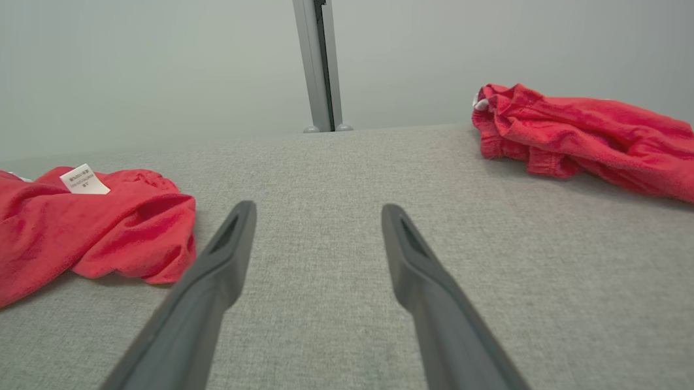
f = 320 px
How far into the scene is the garment located at <36, 230>, counting from the camera? A rough figure will do. 19cm
Which one is more distant from the lens: the point at <374, 25> or the point at <2, 306>? The point at <374, 25>
Let me know the depth of the point at <17, 326>. A rough figure will do. 18cm
